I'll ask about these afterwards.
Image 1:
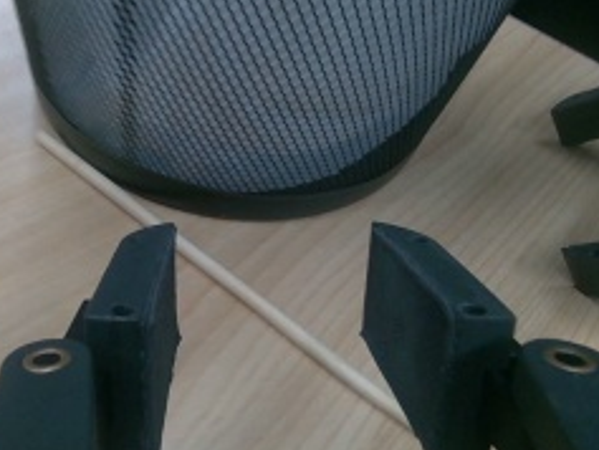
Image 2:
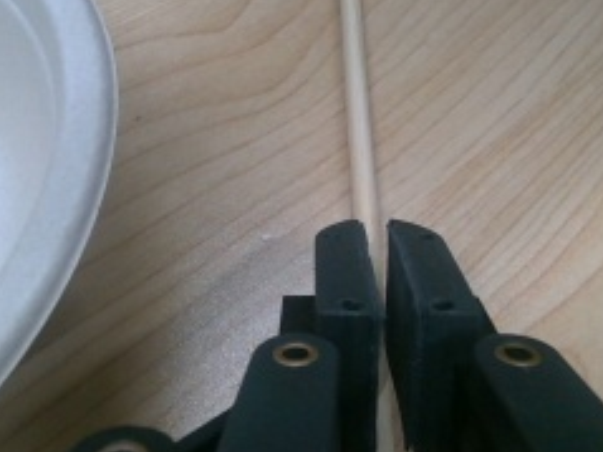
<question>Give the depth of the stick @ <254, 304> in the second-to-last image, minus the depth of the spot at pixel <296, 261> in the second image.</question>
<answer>0.071 metres.</answer>
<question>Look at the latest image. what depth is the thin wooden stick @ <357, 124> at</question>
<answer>Approx. 0.134 metres.</answer>
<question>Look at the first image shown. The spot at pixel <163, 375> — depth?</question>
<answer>Approx. 0.082 metres.</answer>
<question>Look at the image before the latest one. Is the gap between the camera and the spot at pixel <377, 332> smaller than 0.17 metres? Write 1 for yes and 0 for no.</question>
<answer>1</answer>
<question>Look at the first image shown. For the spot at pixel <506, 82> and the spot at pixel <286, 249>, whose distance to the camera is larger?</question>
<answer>The spot at pixel <506, 82>.</answer>
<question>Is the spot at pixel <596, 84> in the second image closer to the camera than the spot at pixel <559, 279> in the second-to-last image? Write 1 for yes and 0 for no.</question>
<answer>1</answer>
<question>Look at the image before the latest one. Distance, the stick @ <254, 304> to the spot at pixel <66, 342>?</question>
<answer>Approx. 0.124 metres.</answer>
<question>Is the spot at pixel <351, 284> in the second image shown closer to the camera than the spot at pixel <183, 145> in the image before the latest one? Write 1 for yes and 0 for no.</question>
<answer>1</answer>
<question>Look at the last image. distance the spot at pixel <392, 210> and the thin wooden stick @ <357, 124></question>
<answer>Approx. 0.024 metres.</answer>
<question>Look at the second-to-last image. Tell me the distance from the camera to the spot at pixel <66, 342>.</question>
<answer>Approx. 0.068 metres.</answer>
